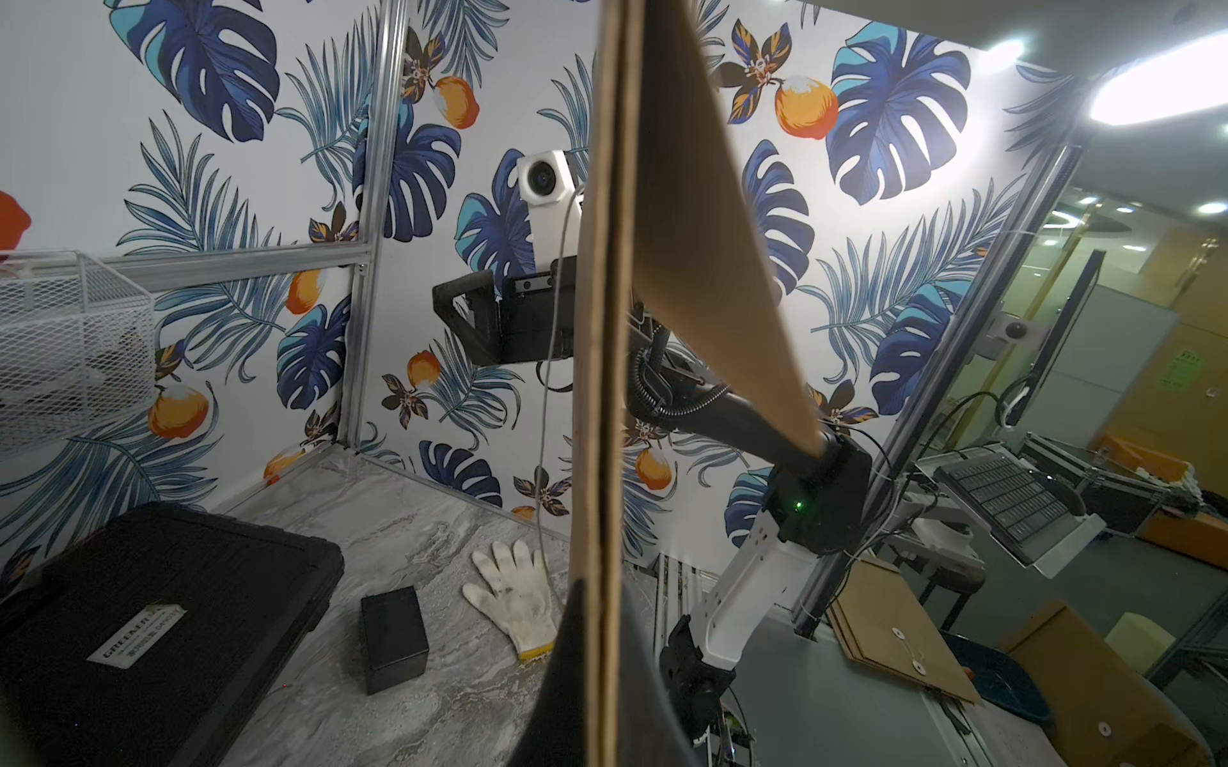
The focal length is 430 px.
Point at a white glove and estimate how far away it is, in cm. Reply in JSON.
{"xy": [518, 605], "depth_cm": 69.7}
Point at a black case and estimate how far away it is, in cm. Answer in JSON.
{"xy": [253, 579], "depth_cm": 53.4}
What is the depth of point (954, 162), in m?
0.62
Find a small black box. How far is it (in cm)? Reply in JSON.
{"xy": [390, 616], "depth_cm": 58.1}
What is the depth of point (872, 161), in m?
0.64
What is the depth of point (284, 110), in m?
0.60
